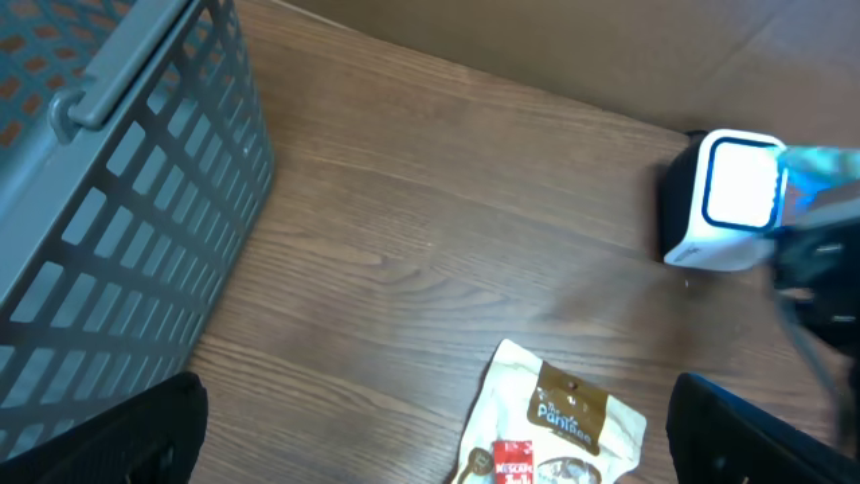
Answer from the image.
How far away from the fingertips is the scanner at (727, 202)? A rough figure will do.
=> 17 inches
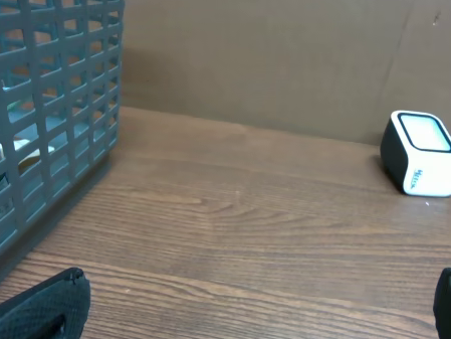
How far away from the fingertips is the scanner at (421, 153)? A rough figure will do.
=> 17 inches
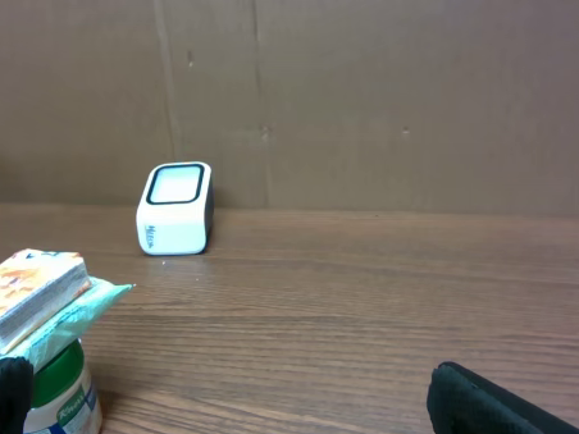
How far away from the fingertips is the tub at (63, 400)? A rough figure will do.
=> 8 inches
